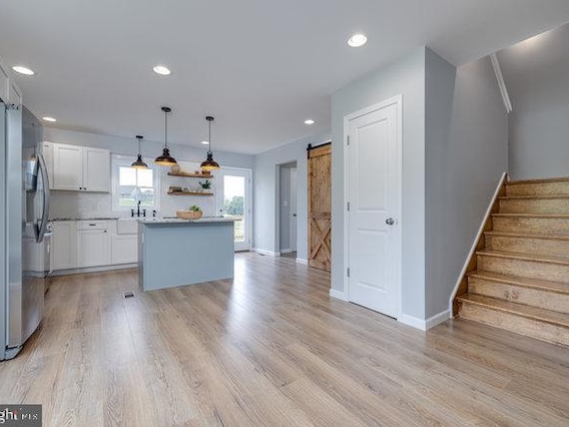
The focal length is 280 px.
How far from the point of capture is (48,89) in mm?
3521

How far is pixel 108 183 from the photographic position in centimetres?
543

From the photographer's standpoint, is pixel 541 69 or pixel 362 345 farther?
pixel 541 69

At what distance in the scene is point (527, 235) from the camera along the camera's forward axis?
293cm

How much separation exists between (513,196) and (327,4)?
11.0 feet

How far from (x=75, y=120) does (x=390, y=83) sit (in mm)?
4961

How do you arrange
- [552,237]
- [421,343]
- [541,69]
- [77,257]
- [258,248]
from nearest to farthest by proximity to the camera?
1. [421,343]
2. [552,237]
3. [541,69]
4. [77,257]
5. [258,248]

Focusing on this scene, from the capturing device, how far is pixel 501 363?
1.93 meters

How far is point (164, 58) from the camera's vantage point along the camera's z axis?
2.79 metres

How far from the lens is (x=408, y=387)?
1.70 meters

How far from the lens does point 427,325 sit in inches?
99.4

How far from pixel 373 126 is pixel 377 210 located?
0.93 metres

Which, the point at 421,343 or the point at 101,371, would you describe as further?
the point at 421,343

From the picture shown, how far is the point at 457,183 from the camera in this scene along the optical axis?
2.87 metres

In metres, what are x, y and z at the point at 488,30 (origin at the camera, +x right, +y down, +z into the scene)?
(1.72, -1.54, 2.27)

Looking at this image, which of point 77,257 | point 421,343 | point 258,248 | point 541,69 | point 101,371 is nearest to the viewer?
point 101,371

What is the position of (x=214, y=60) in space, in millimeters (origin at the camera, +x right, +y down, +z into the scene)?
(-701, -1546, 2823)

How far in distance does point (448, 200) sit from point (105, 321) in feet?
12.0

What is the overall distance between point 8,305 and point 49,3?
7.28ft

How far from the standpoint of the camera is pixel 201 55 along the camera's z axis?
8.98 feet

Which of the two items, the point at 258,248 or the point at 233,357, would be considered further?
the point at 258,248

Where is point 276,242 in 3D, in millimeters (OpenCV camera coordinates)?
(-175, 699, 6748)

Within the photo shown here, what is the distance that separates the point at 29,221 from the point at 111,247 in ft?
10.4
